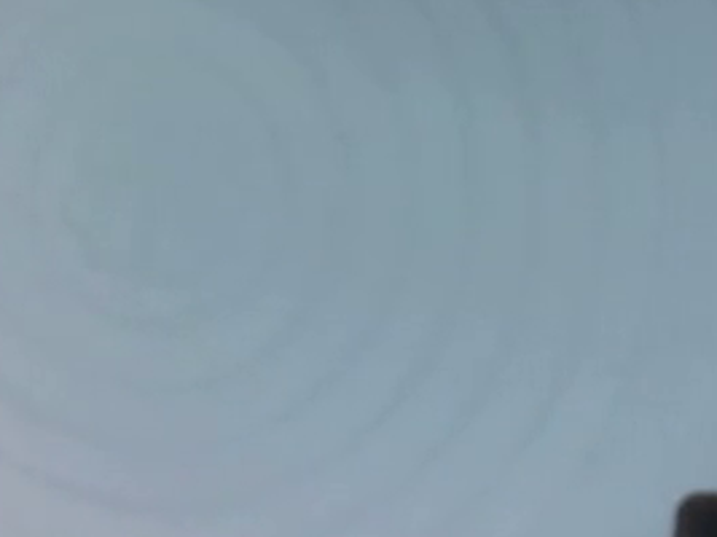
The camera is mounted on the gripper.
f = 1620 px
depth from camera for the spot at [89, 261]
A rough figure will do. 21 cm
Depth to the spot at [420, 122], please. A rough figure will do. 20 cm
How far from the camera would you say the spot at [151, 498] is? A rough figure will do. 21 cm
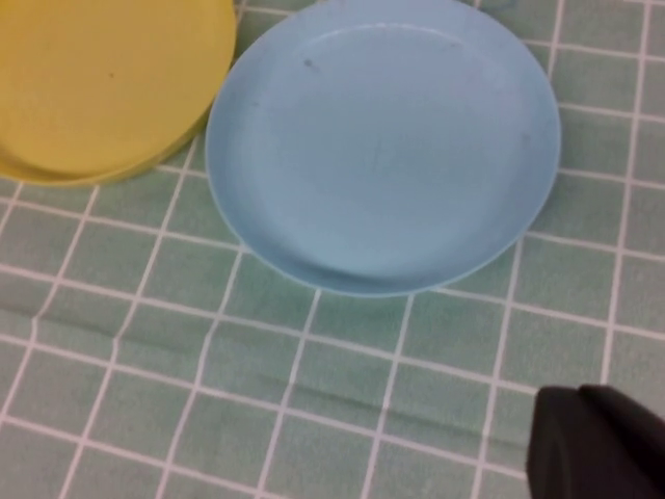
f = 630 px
depth from camera for the spot at [499, 155]
A rough figure will do. 35 cm
Depth to the spot at [75, 220], please. A rough figure will do. 36 cm
How far from the camera would you say the spot at [459, 115] is? A rough figure will do. 36 cm
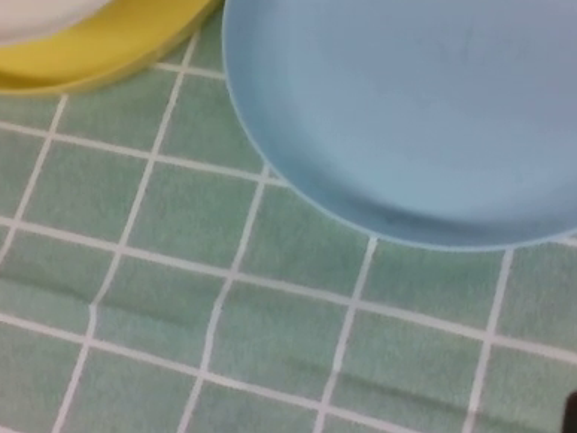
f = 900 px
depth from camera for the spot at [82, 420]
A rough figure will do. 34 cm
Depth to the spot at [82, 105], please. A rough figure will do. 38 cm
How far from the camera would you say the spot at [537, 39] is? A rough figure will do. 35 cm
